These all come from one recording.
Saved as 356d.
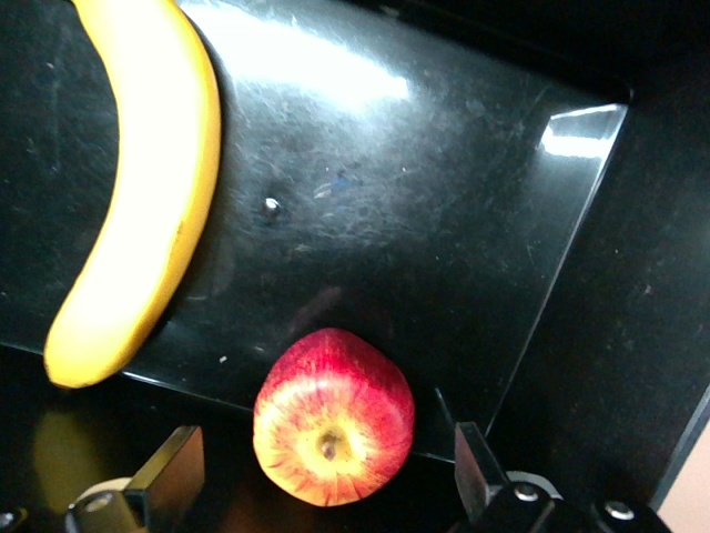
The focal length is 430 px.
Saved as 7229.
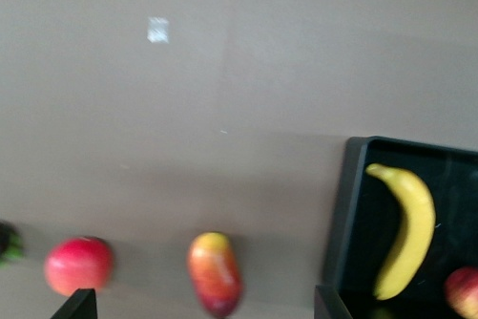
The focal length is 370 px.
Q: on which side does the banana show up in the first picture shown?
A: Left.
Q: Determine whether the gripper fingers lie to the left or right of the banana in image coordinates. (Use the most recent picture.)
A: Left.
